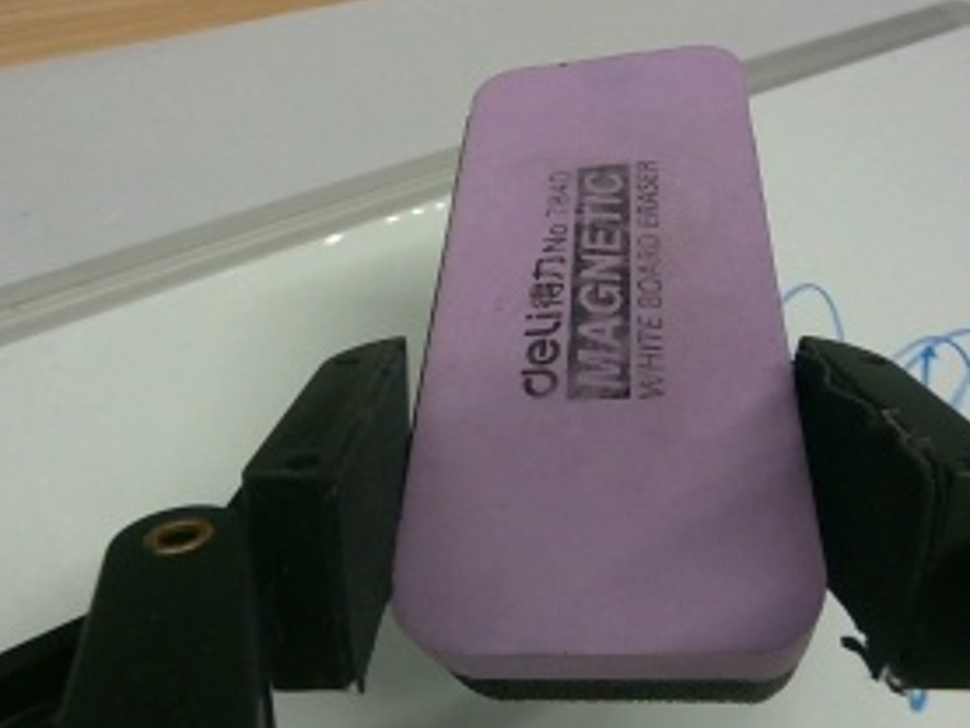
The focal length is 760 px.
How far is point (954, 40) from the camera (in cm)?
32.9
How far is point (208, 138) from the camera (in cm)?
24.3
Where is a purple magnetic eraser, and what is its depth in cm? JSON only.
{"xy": [607, 558], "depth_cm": 8.5}
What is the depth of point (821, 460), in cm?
9.0
